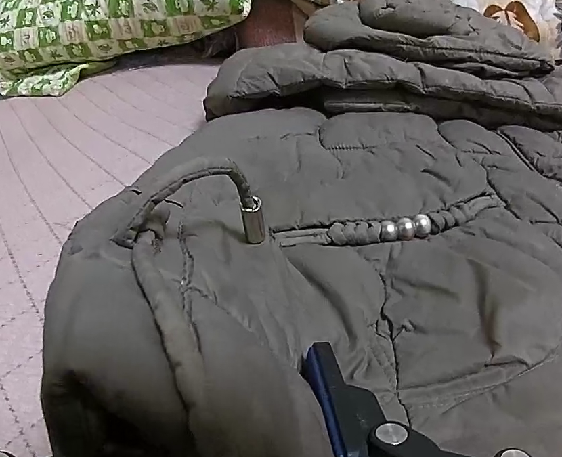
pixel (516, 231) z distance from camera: 7.2 inches
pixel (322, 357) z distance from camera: 4.5 inches
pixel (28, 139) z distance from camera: 17.7 inches
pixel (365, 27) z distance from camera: 15.3 inches
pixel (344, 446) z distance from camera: 2.9 inches
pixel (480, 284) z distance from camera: 6.1 inches
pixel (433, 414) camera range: 4.6 inches
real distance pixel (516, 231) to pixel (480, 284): 1.9 inches
